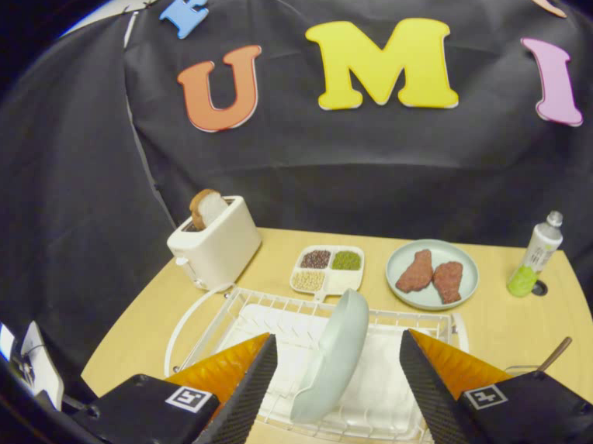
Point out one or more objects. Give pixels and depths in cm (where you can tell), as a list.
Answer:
- tube (536, 256): 28.4 cm
- white wire dish rack (270, 318)
- pale green plate (332, 356): 19.3 cm
- thin brown handle (554, 355)
- cream toaster (220, 249): 52.0 cm

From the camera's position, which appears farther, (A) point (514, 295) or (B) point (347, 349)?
(A) point (514, 295)

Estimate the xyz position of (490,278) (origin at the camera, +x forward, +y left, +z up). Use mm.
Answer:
(407, -413, -136)

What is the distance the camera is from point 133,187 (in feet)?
2.599

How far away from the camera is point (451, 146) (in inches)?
20.43

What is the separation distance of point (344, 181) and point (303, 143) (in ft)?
0.555

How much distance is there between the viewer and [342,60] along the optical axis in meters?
0.490

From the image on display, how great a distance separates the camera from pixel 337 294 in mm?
465

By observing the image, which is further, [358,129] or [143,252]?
[143,252]

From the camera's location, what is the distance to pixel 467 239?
638 mm

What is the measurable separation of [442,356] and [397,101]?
24.42 inches

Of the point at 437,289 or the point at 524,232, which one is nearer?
the point at 437,289

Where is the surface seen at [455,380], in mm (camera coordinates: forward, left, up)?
(68, -64, -78)

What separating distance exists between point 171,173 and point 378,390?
975 mm

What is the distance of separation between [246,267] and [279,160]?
0.357 m

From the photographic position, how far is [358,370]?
311 millimetres

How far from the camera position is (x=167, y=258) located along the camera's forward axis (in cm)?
95.1

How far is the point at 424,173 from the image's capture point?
0.590 m
